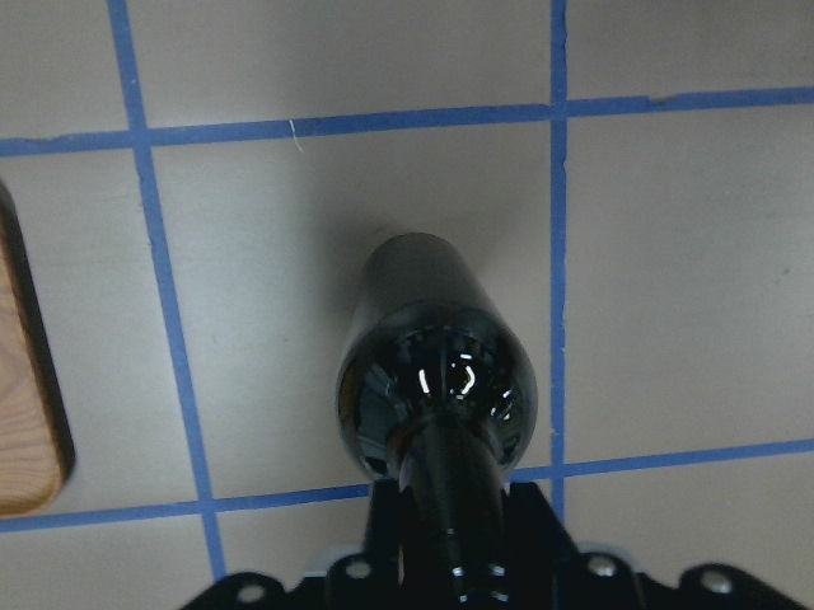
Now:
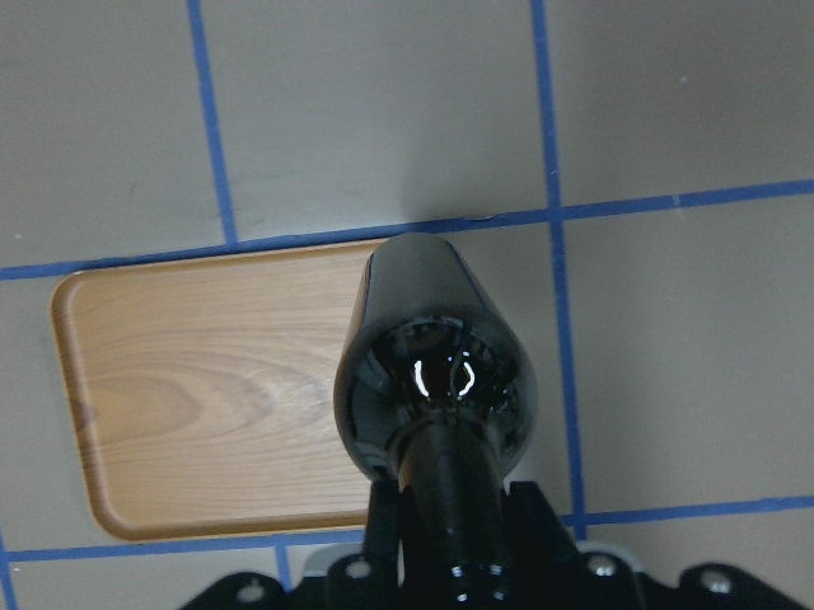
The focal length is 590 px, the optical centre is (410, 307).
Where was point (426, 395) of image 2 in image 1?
moved
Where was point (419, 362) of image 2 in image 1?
moved
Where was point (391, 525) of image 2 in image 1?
on the gripper
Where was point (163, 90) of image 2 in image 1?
out of view
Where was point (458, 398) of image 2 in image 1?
moved
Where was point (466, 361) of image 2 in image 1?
moved
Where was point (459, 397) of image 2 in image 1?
moved
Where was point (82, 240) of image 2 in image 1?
out of view
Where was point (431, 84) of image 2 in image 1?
out of view
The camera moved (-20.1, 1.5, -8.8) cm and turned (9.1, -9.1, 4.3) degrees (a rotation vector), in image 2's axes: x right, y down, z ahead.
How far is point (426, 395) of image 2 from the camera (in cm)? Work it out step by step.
In image 1: it moved, so can't triangulate
Depth by eye ≈ 17.8 cm
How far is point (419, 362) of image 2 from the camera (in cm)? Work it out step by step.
In image 1: it moved, so can't triangulate
Depth by eye ≈ 18.2 cm
